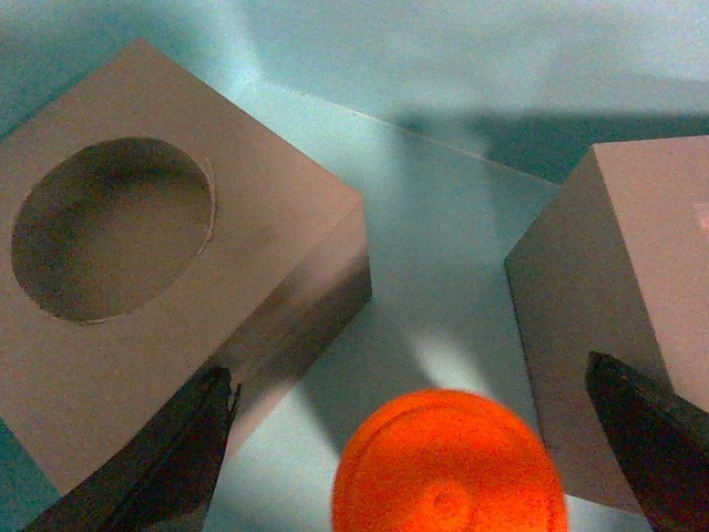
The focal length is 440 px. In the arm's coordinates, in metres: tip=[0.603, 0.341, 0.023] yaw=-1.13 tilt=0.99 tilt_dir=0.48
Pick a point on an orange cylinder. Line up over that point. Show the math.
Orange cylinder: at (449, 472)
Going straight down, the gripper lands at: (389, 370)
Offset right in the image ≈ 0.010 m
Offset up in the image ≈ -0.021 m
Image right, in the arm's axes = (cos(yaw), sin(yaw)) = (cos(-1.13), sin(-1.13)) = (0.427, -0.904)
Image up, in the arm's axes = (-sin(yaw), cos(yaw)) = (0.904, 0.427)
Move = offset right × image right + offset up × image up = 0.010 × (0.427, -0.904) + (-0.021) × (0.904, 0.427) = (-0.015, -0.018) m
New position = tip + move = (0.603, 0.341) + (-0.015, -0.018) = (0.588, 0.323) m
Length of the move = √((-0.015)² + (-0.018)²) = 0.023 m
Lined up to begin with (within 0.02 m)? 0.023 ≥ 0.02, so no
